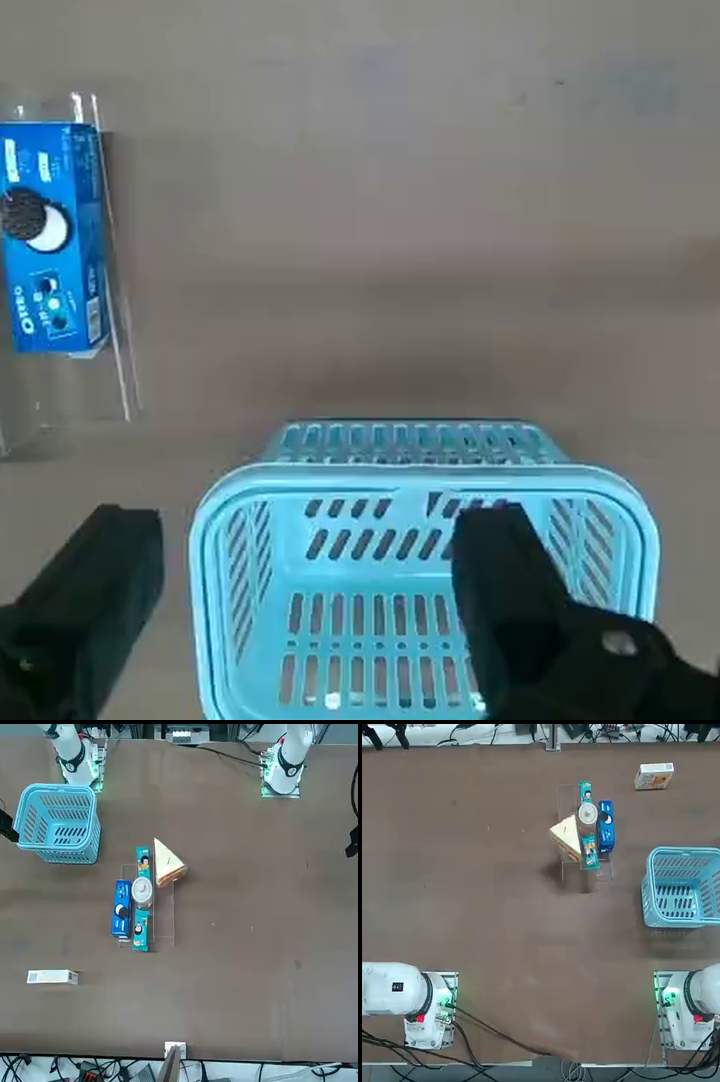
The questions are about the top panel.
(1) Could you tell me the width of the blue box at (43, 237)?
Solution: 7.5 cm
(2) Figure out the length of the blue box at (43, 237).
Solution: 17.4 cm
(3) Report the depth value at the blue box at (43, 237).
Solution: 51.5 cm
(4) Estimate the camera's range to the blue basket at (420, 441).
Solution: 57.8 cm
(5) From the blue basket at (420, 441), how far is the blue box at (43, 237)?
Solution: 34.2 cm
